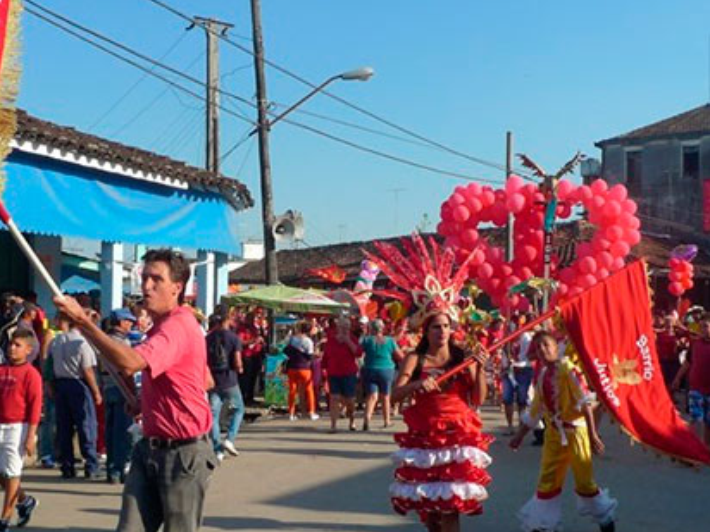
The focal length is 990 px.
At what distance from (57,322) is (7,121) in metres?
7.38

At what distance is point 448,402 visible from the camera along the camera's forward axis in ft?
20.0

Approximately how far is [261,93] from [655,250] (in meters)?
22.0

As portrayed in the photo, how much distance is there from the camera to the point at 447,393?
6101mm

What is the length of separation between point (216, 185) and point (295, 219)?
3.52m

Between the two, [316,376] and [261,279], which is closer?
[316,376]

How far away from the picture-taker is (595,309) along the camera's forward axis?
691 cm

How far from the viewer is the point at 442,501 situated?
588 centimetres

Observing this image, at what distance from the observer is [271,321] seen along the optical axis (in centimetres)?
2323

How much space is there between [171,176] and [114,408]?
6181 millimetres

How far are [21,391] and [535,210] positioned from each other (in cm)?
555

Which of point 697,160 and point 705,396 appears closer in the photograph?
point 705,396

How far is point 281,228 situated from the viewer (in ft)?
65.5

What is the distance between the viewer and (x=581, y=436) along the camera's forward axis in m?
7.49

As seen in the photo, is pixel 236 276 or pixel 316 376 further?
pixel 236 276

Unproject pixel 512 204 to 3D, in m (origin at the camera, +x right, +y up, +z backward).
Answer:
(1.66, 0.65, -10.57)

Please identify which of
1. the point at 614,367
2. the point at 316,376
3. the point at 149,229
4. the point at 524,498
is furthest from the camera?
the point at 316,376

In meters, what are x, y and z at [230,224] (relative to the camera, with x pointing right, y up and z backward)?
(-2.22, 0.73, -17.58)

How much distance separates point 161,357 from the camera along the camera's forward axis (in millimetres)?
4447

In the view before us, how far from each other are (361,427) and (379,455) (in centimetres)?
315

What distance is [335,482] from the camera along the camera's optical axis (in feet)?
32.9

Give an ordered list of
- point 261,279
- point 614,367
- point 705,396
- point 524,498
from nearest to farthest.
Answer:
1. point 614,367
2. point 524,498
3. point 705,396
4. point 261,279

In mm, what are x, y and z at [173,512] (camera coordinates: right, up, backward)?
(-871, -1181, -4680)
